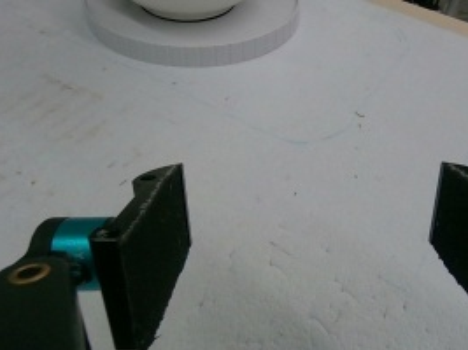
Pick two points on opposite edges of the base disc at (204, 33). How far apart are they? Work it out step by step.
Physical size: about 14.7 cm
Edges: (92, 33), (293, 33)
Size in the image = 293 - 92 = 201 px
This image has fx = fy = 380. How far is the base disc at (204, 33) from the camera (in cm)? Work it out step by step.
Depth = focal length * physical size / size in the image = 380 * 14.7 / 201 = 27.8 cm
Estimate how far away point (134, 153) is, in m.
0.21
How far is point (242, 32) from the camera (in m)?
0.27
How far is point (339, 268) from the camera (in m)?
0.17
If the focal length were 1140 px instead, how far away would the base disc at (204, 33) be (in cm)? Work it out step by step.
Depth = focal length * physical size / size in the image = 1140 * 14.7 / 201 = 83.4 cm
